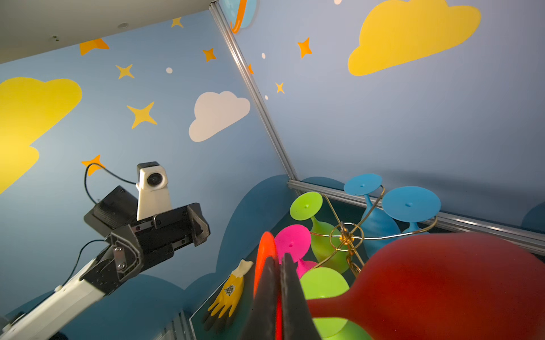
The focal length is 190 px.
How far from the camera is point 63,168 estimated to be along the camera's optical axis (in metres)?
0.593

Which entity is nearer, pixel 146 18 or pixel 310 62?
pixel 310 62

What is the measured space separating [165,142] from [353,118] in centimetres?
69.6

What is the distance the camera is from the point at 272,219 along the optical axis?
106.0 cm

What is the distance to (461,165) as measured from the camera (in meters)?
0.461

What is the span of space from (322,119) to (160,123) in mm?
619

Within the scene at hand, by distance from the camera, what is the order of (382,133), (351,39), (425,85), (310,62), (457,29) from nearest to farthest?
(457,29) → (425,85) → (351,39) → (382,133) → (310,62)

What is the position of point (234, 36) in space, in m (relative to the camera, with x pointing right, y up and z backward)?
(-0.173, 0.504, -0.842)

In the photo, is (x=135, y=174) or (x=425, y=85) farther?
(x=135, y=174)

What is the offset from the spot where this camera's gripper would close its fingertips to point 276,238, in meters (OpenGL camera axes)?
(0.007, -0.092, -0.274)

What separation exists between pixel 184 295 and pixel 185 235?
68.0 cm

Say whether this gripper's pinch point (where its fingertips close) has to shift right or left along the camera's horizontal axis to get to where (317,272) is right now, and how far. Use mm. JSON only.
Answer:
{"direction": "right", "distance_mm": 63}

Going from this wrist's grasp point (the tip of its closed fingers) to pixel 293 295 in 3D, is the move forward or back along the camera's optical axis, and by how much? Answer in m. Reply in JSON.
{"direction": "back", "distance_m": 0.027}

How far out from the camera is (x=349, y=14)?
18.44 inches

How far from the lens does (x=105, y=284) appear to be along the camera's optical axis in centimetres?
34.6

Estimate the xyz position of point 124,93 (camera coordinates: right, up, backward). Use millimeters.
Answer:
(-523, 216, -671)

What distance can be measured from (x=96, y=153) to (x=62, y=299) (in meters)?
0.435

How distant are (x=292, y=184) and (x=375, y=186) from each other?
686 millimetres

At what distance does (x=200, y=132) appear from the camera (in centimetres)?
82.3

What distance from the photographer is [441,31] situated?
0.366 meters

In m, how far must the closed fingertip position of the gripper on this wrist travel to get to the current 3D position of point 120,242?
0.269

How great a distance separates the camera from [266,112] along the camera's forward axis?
962 millimetres

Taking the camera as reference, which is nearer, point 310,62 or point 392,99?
point 392,99

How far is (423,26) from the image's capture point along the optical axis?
14.98 inches

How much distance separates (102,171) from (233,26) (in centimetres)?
71.2

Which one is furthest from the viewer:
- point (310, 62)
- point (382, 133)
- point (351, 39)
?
point (310, 62)

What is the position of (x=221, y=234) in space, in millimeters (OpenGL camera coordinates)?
(-242, -325, -889)
